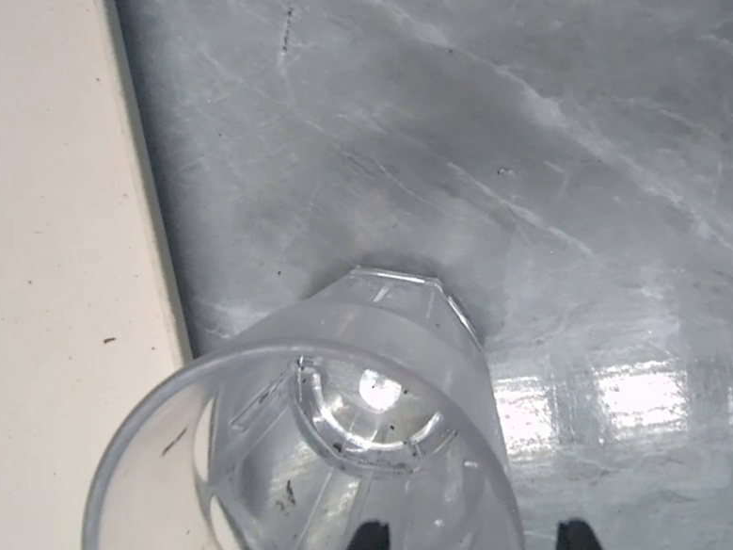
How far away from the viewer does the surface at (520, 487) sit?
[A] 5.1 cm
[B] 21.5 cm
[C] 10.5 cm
B

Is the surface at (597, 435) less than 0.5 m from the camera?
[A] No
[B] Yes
B

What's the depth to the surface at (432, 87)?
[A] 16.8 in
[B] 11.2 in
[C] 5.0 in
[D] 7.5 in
D

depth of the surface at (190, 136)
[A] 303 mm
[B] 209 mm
B

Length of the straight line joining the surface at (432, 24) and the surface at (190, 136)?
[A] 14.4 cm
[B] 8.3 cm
B

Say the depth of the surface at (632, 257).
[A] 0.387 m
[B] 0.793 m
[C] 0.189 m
C

